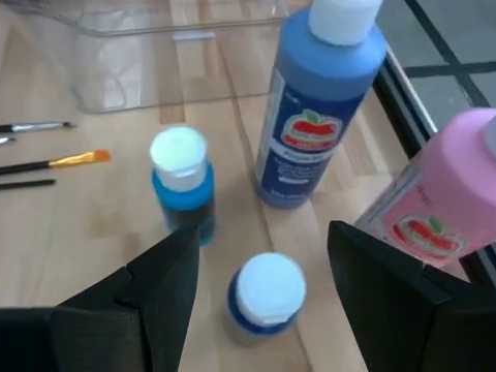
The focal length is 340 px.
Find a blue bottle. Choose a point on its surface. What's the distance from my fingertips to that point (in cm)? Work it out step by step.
Where the fingertips would meet: at (271, 240), depth ~ 10.9 cm
Blue bottle: at (331, 47), depth ~ 14.5 cm
Ahead = object depth - fingertip depth = 14.5 - 10.9 = 3.6 cm
Right of the fingertips ~ 2.9 cm
Down from the fingertips ~ -7.7 cm
Distance = sqrt(ahead**2 + right**2 + down**2) = sqrt(3.6**2 + 2.9**2 + (-7.7)**2) = 9.0 cm
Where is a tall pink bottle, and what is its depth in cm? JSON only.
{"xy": [485, 181], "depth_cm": 11.8}
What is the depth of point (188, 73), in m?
0.32
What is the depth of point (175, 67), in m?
0.33
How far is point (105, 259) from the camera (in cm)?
23.4
